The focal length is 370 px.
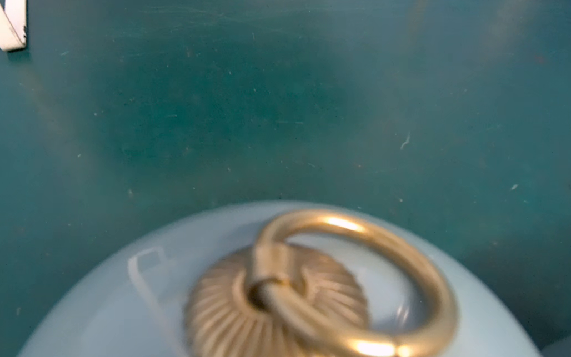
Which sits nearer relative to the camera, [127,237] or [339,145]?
[127,237]

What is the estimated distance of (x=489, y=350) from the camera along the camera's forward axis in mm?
119

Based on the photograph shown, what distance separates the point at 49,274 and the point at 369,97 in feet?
0.540

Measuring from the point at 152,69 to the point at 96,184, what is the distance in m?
0.071

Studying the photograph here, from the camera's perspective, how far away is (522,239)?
0.158 m

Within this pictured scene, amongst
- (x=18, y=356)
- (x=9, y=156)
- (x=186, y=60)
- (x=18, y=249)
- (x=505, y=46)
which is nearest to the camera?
(x=18, y=356)

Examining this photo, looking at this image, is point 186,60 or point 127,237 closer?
point 127,237

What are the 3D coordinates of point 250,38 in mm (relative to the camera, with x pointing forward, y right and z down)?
(222, -21, -76)

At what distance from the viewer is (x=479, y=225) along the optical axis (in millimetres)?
160

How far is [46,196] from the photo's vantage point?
0.157 metres

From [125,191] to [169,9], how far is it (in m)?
0.126

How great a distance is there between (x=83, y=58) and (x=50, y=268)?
0.116 metres

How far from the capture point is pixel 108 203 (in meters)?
0.156

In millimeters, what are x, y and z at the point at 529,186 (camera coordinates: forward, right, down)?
(174, 111, 4)

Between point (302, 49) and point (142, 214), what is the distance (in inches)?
4.94

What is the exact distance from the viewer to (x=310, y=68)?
21.0cm

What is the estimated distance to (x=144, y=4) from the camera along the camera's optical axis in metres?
0.236

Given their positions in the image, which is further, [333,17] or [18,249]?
[333,17]

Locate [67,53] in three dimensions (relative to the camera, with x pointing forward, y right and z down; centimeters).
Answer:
(20.7, -12.1, -6.4)

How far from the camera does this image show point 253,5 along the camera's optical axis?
0.240 metres

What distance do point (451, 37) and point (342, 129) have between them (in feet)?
0.334

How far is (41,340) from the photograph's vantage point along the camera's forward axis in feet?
0.392

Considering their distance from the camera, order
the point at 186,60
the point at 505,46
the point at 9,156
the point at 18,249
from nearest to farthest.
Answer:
1. the point at 18,249
2. the point at 9,156
3. the point at 186,60
4. the point at 505,46
